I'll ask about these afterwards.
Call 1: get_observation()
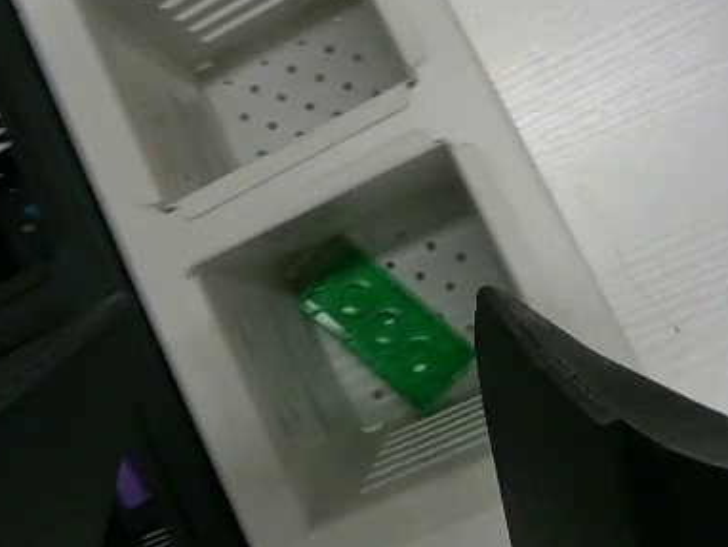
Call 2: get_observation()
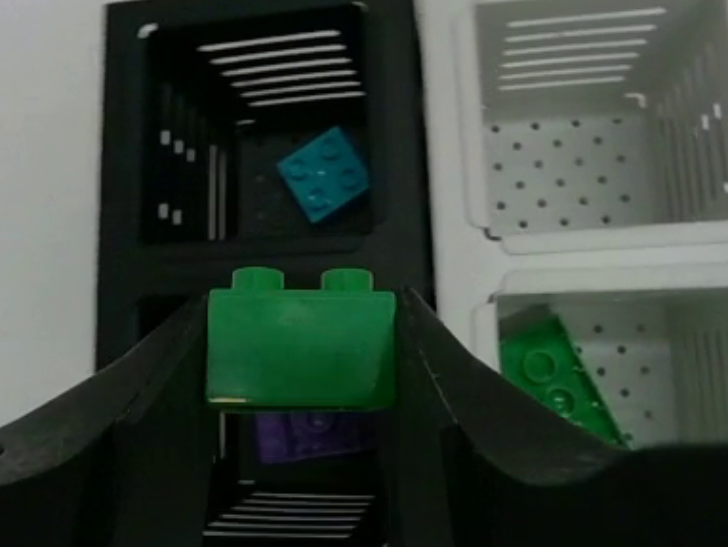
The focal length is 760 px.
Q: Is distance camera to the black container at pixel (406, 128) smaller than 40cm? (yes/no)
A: Yes
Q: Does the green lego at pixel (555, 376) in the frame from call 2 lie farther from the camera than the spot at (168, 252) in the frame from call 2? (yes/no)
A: Yes
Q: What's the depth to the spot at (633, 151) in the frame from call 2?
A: About 32.5cm
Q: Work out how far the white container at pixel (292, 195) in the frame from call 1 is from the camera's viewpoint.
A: About 19.3cm
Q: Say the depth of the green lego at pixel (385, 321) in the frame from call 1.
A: About 28.7cm
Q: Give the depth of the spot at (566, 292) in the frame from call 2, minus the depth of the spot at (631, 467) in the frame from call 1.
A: 14.5cm
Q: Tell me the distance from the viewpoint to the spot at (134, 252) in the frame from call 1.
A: About 20.0cm
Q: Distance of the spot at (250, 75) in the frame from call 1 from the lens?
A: About 30.4cm
